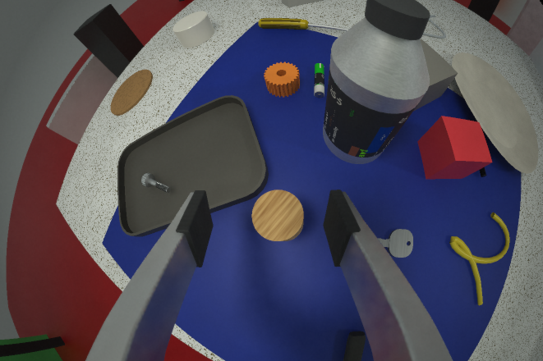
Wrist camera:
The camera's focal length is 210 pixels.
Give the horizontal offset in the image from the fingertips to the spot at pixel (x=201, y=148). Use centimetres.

left by 6.5

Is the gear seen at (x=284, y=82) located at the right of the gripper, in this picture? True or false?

True.

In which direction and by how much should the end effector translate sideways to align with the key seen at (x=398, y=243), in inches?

right by 4.2

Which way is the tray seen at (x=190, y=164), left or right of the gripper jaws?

left

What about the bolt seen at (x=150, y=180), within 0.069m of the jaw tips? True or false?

False.

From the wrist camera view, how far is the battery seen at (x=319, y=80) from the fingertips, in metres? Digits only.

0.149

